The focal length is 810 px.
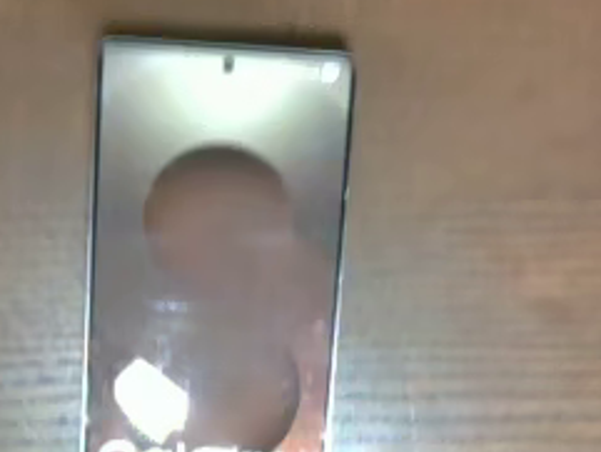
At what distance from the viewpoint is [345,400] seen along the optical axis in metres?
0.271

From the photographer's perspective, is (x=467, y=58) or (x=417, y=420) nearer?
(x=467, y=58)

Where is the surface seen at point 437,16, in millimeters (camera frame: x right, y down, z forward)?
(42, -65, 249)

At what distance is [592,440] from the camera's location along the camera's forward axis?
0.285 m

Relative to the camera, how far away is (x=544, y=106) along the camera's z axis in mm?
259

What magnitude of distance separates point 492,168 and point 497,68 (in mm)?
32

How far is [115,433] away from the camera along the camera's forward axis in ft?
0.856

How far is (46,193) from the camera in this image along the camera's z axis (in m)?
0.245

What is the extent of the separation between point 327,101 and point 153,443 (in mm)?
122

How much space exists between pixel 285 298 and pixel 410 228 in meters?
0.046

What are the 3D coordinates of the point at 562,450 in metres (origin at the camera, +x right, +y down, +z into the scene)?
(0.090, 0.077, 0.284)

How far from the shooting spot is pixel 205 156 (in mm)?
245

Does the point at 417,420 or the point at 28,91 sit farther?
the point at 417,420

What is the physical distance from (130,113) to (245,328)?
0.251ft

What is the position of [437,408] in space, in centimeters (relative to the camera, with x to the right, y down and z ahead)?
(4.5, 6.0, 27.5)

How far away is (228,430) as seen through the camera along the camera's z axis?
0.266 metres

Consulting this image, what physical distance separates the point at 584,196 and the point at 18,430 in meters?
0.197

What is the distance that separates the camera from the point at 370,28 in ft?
0.811

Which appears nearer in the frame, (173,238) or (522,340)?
(173,238)

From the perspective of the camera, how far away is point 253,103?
24.3 cm

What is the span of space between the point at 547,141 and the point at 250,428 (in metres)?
0.133
